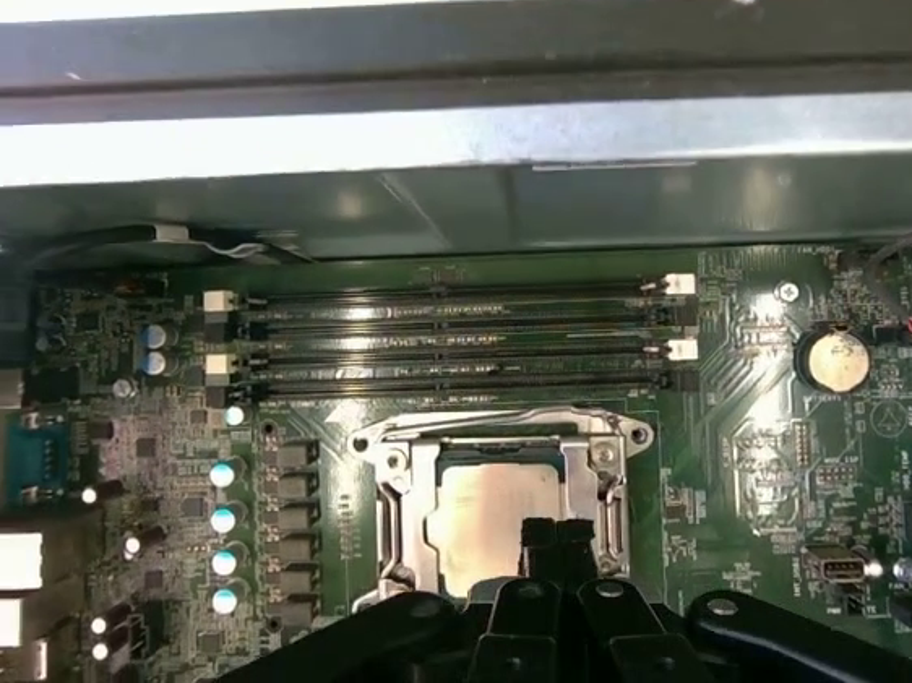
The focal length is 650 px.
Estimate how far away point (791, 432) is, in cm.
21.7
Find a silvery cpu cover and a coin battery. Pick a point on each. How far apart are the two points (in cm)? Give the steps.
Silvery cpu cover: at (419, 515), depth ≈ 21.1 cm
Coin battery: at (834, 360), depth ≈ 21.1 cm
Offset in the image plane ≈ 14.6 cm
Depth offset = 21.1 - 21.1 = 0.0 cm
Total distance = sqrt(offset in the image plane^2 + depth offset^2) = sqrt(14.6^2 + 0.0^2) = 14.6 cm
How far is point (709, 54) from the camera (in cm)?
7.1
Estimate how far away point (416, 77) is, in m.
0.07
